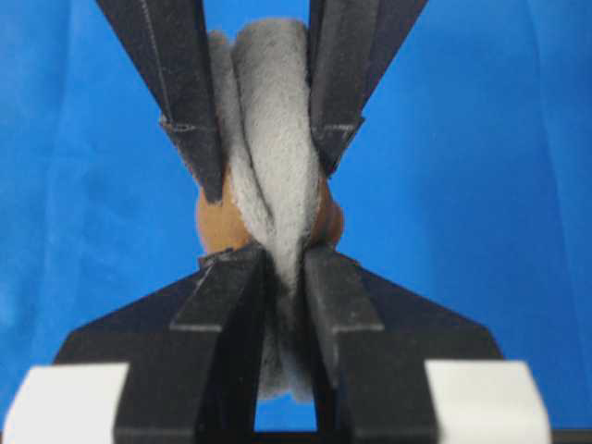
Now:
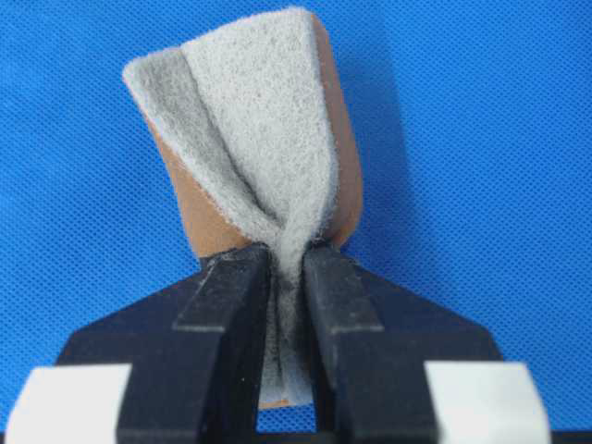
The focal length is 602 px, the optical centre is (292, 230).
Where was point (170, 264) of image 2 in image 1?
hidden
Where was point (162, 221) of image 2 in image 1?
hidden
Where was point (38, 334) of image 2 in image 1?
hidden
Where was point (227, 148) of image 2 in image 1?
hidden
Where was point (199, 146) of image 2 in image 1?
hidden
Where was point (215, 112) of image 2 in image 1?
hidden
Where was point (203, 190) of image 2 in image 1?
hidden
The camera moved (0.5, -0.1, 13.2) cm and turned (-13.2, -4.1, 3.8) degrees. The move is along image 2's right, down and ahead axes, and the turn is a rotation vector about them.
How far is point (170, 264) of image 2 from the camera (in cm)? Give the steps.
Match in image 1: hidden, so can't triangulate
Depth ≈ 17.1 cm
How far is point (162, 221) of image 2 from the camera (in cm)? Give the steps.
Match in image 1: hidden, so can't triangulate
Depth ≈ 17.2 cm
